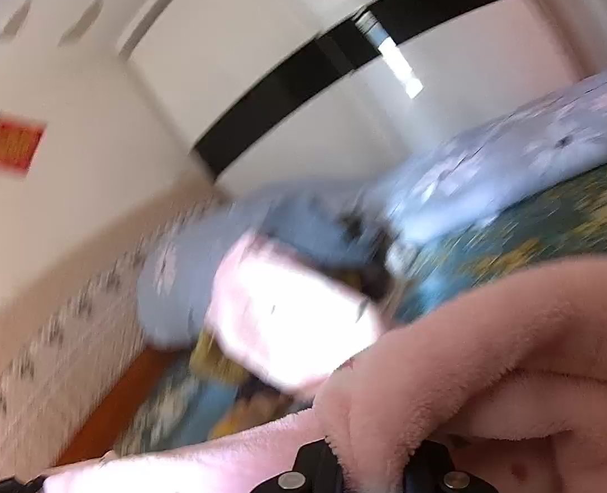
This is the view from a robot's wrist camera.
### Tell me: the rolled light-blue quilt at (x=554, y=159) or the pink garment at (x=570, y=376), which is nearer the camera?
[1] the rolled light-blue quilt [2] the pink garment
2

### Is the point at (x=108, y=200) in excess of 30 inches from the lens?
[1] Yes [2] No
1

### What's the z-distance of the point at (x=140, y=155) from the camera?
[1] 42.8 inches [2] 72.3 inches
2

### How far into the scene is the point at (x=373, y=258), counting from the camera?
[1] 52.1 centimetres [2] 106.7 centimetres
1

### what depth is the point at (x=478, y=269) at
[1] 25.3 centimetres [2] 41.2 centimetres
2

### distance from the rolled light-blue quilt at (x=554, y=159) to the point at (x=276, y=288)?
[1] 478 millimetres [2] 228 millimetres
1

